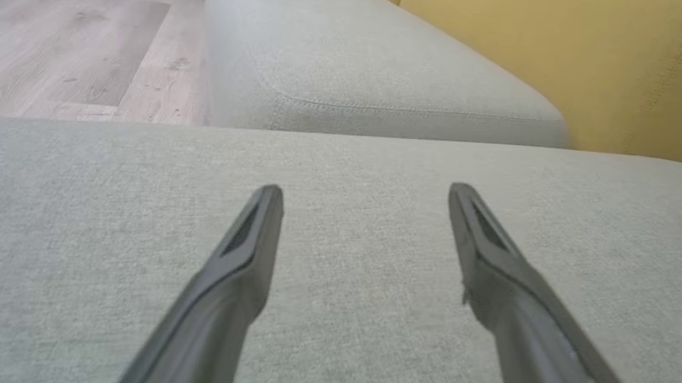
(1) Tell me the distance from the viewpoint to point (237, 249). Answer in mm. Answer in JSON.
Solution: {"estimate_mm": 87}
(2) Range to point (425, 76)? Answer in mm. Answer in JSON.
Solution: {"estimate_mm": 632}
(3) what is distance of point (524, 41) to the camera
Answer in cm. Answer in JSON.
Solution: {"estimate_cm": 87.5}
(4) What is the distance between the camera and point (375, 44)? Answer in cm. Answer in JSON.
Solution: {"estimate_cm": 69.6}
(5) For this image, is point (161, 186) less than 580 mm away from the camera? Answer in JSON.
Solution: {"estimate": true}
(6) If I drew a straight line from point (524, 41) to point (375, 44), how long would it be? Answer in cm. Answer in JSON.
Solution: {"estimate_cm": 39.5}
